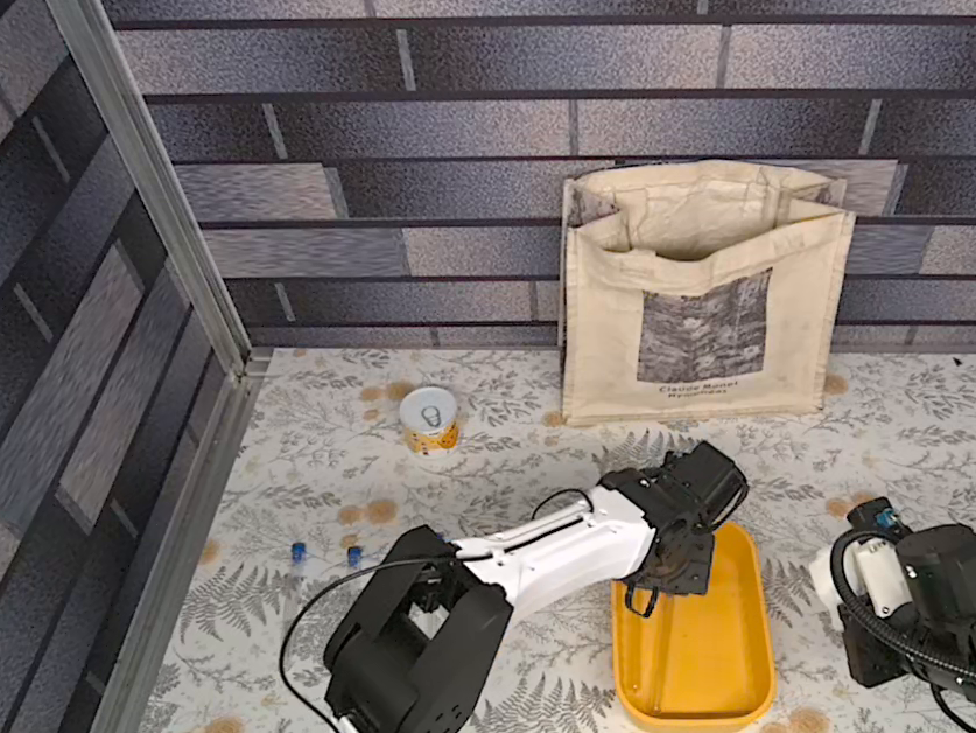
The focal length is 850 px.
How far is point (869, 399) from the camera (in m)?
1.183
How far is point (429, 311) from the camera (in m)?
1.226
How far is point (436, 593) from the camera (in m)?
0.579
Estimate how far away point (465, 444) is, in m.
1.135
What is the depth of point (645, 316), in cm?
101.3
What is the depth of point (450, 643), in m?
0.526
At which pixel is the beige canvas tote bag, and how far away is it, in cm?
(701, 288), 95.0 cm
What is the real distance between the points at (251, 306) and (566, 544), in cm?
80.8
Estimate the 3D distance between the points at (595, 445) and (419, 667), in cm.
62.7
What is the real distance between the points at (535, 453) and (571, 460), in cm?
5.0
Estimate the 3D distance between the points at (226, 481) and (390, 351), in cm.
29.2
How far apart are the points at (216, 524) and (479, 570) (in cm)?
63.0
